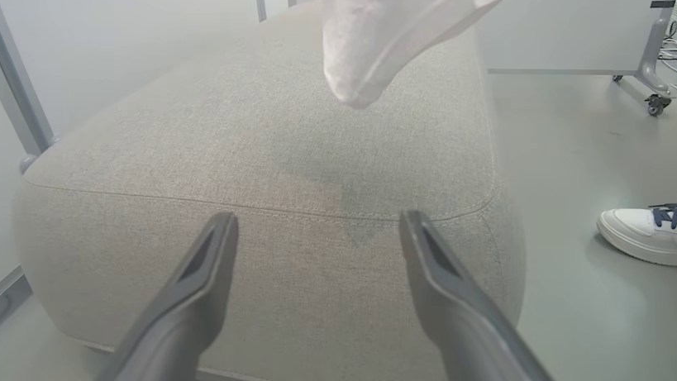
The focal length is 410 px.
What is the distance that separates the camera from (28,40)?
2.056 ft

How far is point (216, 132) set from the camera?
1.317 feet

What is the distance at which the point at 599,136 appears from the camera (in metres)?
1.022

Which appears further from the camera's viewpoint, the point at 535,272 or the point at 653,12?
the point at 653,12

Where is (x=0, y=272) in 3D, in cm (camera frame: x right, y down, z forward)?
(-56.0, 13.7, 64.0)

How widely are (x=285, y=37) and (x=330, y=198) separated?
0.420m

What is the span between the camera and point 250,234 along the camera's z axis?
0.339 meters

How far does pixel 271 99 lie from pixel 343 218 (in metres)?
0.192

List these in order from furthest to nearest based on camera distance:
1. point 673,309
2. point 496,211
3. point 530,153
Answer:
1. point 530,153
2. point 673,309
3. point 496,211

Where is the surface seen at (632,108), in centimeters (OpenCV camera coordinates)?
(83.2, -23.2, 114.1)

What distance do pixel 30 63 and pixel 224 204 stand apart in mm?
561

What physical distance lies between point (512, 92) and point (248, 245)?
1.168 meters

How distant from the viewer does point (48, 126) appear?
683 mm

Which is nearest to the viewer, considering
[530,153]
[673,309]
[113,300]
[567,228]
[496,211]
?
[496,211]

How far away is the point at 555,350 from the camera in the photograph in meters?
0.564

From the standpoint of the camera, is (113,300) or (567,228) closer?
(113,300)

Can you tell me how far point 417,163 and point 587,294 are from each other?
46.5 centimetres

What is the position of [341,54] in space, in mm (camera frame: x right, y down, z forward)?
(1, -72, 210)

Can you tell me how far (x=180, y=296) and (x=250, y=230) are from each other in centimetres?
26.7

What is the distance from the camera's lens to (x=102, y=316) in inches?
17.13

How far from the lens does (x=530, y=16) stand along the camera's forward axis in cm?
112.4

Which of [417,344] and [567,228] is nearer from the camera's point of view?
[417,344]

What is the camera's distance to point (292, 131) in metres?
0.388
